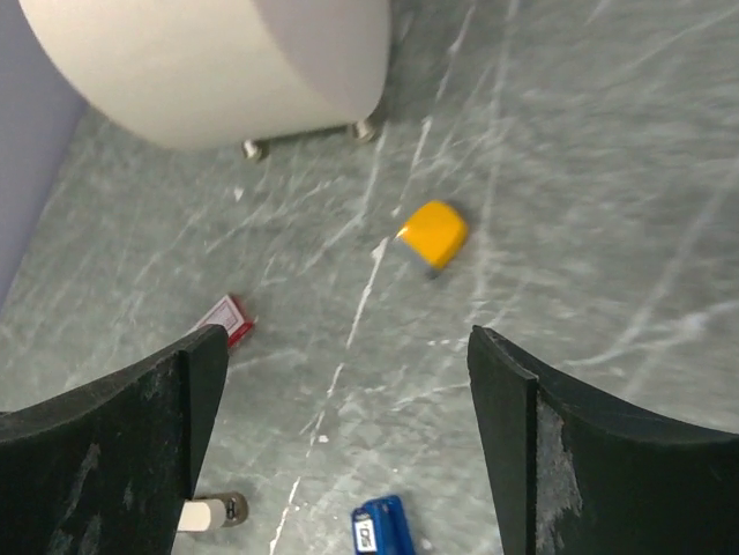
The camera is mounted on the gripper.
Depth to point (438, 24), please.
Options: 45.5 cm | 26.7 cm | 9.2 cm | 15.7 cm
45.5 cm

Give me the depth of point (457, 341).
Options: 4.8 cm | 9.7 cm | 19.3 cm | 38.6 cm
38.6 cm

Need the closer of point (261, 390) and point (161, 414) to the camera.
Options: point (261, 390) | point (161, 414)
point (161, 414)

